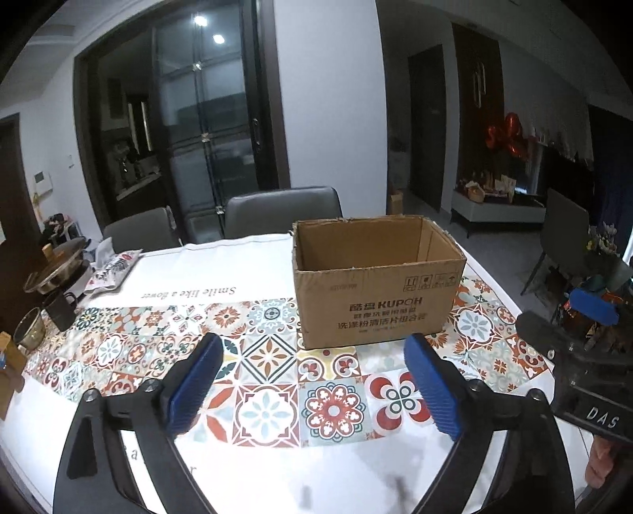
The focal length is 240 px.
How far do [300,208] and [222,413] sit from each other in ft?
2.00

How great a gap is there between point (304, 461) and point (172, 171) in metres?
1.69

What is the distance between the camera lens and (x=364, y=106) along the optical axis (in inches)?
44.40

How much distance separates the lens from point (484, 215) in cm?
192.0

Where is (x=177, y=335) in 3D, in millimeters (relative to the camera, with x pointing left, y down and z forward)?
(259, 127, 399)

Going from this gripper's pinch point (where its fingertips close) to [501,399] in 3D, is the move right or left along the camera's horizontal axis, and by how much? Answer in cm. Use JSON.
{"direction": "right", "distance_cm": 6.6}

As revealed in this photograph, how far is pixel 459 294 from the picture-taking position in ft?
1.42

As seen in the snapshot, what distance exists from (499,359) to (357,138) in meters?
1.30

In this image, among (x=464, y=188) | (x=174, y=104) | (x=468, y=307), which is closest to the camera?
(x=468, y=307)

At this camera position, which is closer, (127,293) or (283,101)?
(127,293)

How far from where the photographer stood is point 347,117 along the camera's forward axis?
1.17 m

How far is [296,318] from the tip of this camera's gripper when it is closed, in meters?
0.30

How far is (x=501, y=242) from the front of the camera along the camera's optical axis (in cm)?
195.4

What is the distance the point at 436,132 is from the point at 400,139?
0.85 m

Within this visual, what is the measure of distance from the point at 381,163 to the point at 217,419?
1455mm

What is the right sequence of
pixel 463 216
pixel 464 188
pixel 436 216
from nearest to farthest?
1. pixel 464 188
2. pixel 463 216
3. pixel 436 216

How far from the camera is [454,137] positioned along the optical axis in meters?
1.95

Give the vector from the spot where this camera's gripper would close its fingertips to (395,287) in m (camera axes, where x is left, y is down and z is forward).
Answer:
(-0.102, -0.012, 0.162)

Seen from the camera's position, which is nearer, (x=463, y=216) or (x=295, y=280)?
(x=295, y=280)

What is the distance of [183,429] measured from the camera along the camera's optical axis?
0.06 metres

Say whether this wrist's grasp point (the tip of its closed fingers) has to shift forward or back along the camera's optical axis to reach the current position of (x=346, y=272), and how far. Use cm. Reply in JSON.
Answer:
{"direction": "forward", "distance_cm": 14.7}

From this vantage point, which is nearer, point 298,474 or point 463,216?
point 298,474

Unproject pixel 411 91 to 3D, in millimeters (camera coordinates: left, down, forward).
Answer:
(-1358, -2478, 2519)

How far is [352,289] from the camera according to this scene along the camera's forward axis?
291 millimetres

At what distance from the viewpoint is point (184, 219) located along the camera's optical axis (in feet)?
5.05

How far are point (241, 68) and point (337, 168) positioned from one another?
2.874 feet

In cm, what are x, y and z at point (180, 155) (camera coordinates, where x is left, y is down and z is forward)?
(85.9, -73.5, 128.4)
